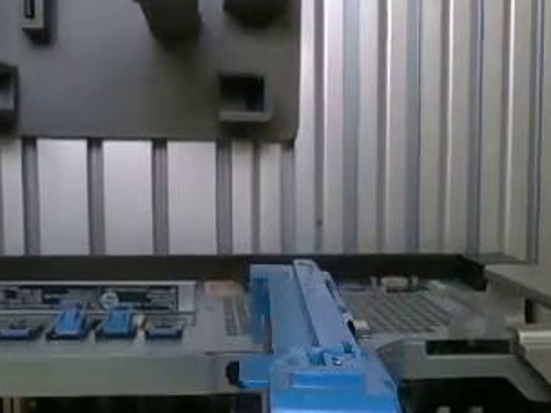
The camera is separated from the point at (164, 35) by 0.429 m.
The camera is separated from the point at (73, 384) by 0.271 m.
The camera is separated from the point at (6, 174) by 0.434 m.
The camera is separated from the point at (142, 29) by 0.433 m.
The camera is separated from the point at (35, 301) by 0.419 m.
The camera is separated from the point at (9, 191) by 0.435 m.
